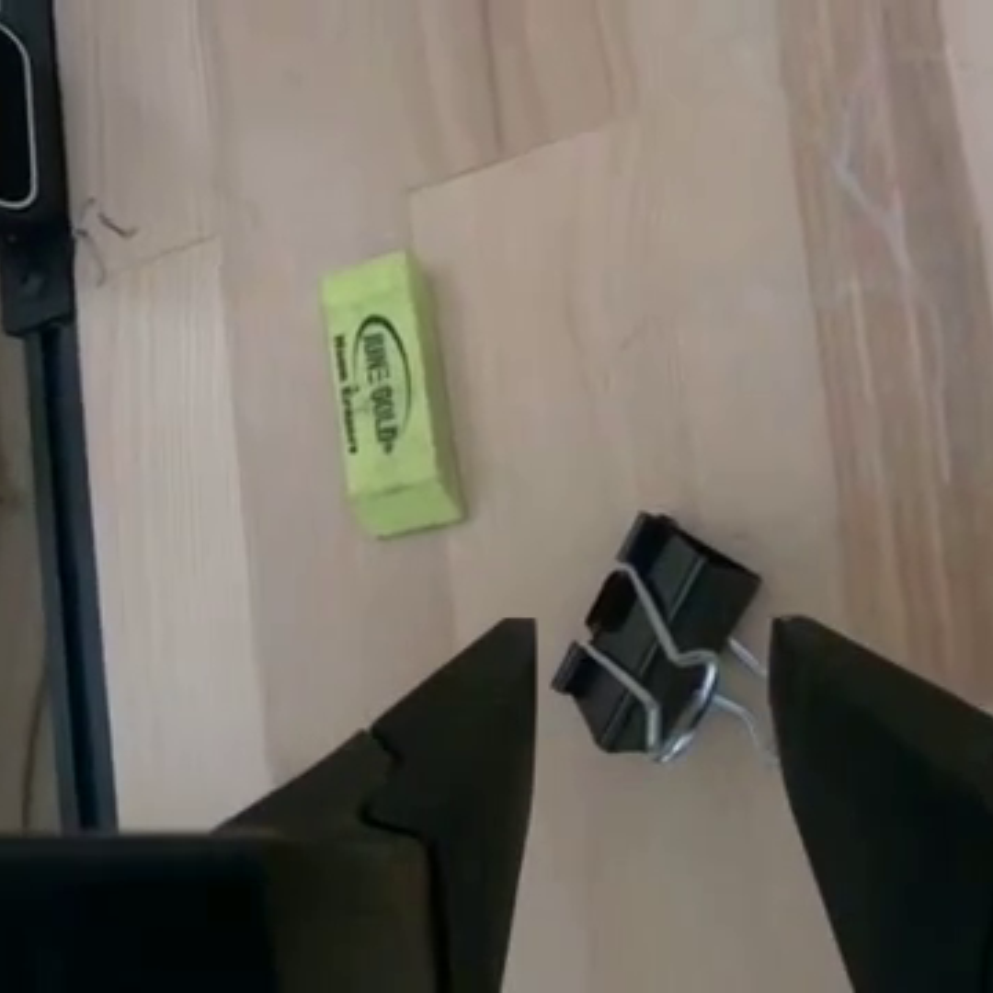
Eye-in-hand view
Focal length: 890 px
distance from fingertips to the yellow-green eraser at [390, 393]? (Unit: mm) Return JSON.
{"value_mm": 74}
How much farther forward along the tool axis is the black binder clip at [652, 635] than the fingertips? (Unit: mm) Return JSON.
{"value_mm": 23}
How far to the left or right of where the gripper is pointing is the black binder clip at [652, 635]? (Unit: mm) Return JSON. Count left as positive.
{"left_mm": -3}
